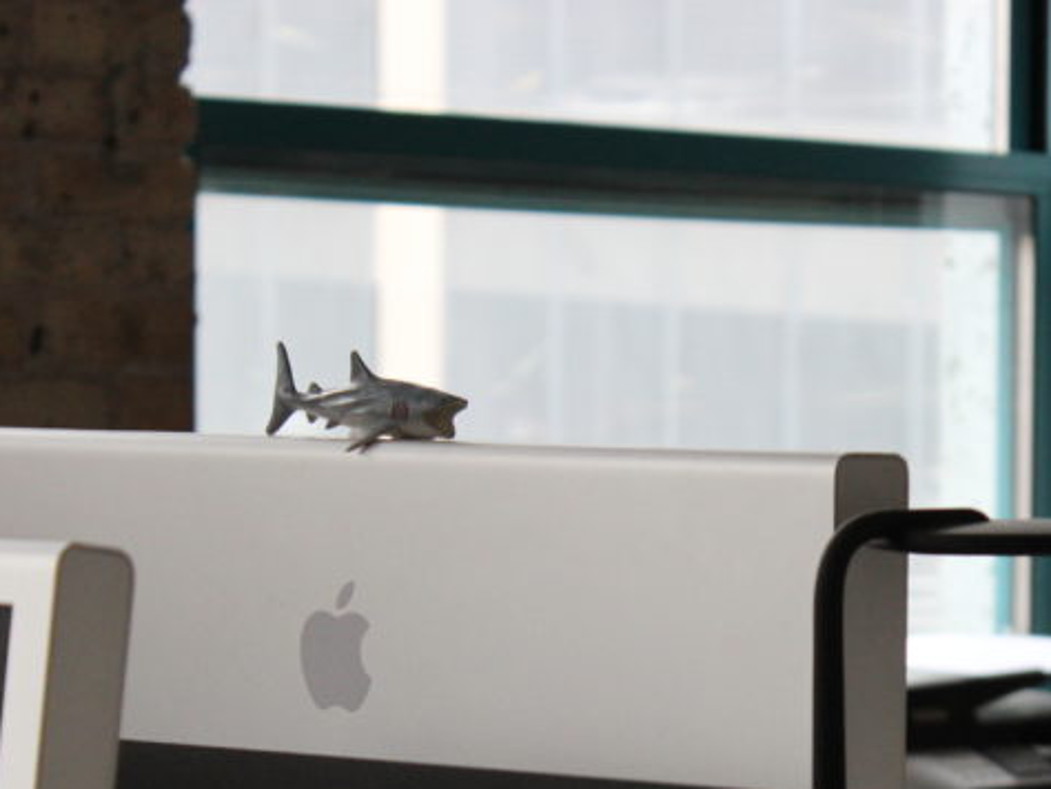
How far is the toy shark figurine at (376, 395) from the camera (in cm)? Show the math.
Endpoints: (274, 380), (468, 404)
Real size ~ 7.9 cm
Size in pixels = sqrt((468 - 274)**2 + (404 - 380)**2) = 195 px
Focal length ~ 6090 px
Distance = focal length * real size / size in pixels = 6090 * 7.9 / 195 = 246.7 cm
